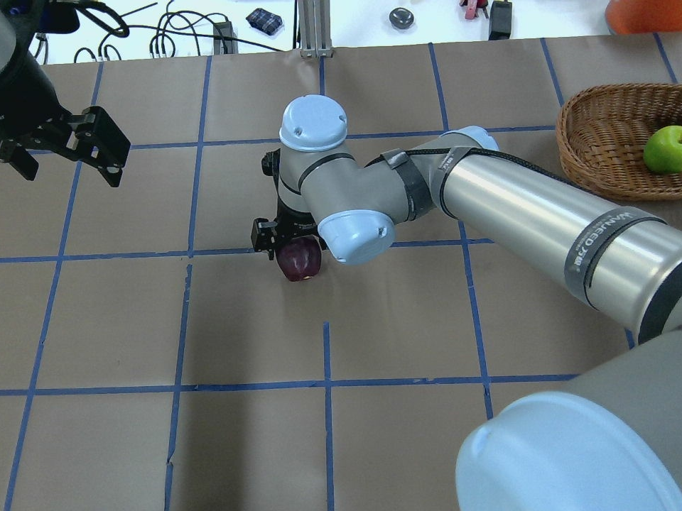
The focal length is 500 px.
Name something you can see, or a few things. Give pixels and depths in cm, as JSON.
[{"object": "black power adapter", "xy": [499, 25], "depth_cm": 115.4}, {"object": "dark blue small pouch", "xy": [265, 21], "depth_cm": 120.9}, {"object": "aluminium frame post", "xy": [313, 15], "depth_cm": 97.4}]
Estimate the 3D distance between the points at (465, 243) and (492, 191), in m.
0.430
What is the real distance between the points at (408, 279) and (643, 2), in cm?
81.5
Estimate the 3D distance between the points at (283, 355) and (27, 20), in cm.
57.3
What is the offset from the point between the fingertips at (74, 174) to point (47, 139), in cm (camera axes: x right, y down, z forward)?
1.8, -1.7, -8.7
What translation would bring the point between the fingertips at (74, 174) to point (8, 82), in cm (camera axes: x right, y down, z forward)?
2.6, -4.3, -15.5
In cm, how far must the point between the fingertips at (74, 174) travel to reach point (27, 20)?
17.6
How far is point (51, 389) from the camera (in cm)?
80.5
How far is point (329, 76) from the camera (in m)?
1.042
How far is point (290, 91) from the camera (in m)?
1.034
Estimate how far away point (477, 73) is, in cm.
103.2
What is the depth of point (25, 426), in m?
0.783
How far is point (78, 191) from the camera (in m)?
0.962
